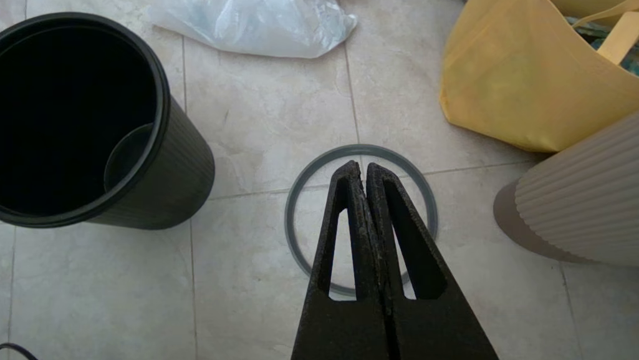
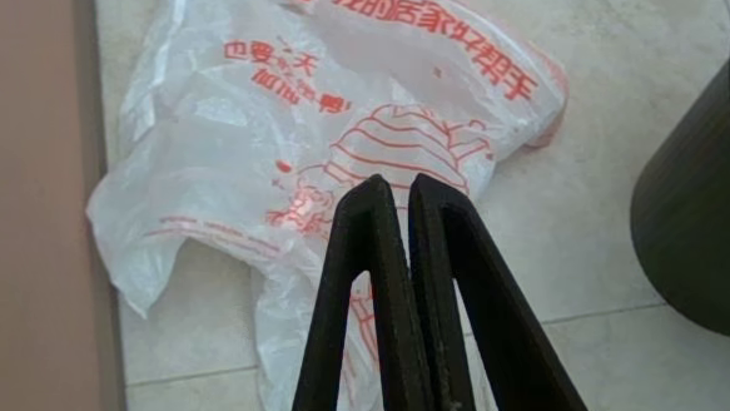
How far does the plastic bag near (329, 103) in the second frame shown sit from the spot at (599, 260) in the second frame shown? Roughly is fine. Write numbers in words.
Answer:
Two hundred seventy-five millimetres.
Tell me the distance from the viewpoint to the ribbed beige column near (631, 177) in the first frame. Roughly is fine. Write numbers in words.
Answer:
Three hundred seventy-two millimetres.
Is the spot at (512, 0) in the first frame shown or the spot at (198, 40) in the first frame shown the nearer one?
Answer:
The spot at (512, 0) in the first frame shown.
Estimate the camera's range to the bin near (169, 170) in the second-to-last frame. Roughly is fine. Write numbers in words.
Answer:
Five hundred three millimetres.
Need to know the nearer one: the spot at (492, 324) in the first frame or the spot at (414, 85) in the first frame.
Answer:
The spot at (492, 324) in the first frame.
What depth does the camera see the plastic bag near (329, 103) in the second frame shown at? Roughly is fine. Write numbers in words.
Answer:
Seven hundred thirty-four millimetres.
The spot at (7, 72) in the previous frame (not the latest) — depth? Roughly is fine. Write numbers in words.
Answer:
Five hundred nine millimetres.
